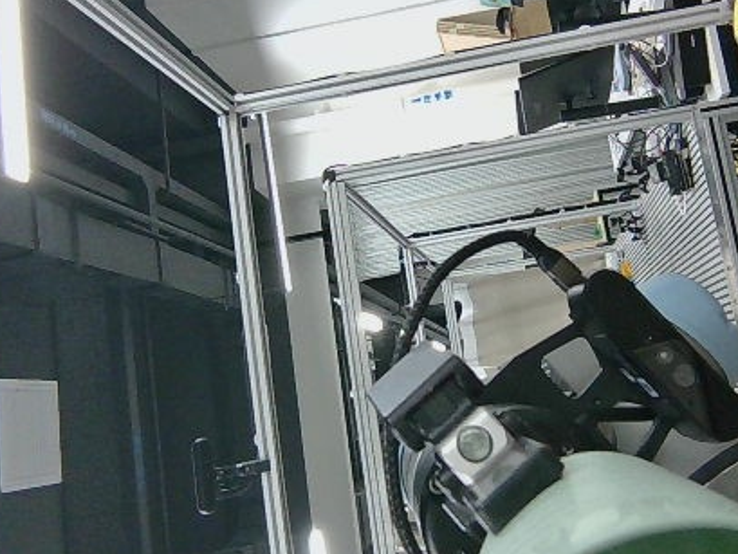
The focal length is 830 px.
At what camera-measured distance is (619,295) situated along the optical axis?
35.1 cm

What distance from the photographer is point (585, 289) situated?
351mm

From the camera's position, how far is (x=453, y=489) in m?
0.217

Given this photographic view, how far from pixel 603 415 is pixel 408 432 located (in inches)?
5.23

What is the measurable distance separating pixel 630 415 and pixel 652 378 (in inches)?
0.73

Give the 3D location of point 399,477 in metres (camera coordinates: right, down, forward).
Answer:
(0.012, 0.077, 0.324)

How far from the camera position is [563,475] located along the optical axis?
0.201 metres

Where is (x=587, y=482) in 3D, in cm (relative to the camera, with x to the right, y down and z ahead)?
(4.9, 4.6, 18.4)

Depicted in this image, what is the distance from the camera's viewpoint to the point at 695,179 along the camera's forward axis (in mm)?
2069

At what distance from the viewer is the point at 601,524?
0.149 metres

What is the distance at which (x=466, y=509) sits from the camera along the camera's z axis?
22.5 centimetres

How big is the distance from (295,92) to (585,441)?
55.29 inches

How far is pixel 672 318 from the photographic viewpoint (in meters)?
0.401

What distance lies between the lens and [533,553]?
157 mm

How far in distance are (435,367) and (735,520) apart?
0.369ft

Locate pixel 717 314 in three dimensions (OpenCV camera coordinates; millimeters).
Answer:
(179, 20, 416)
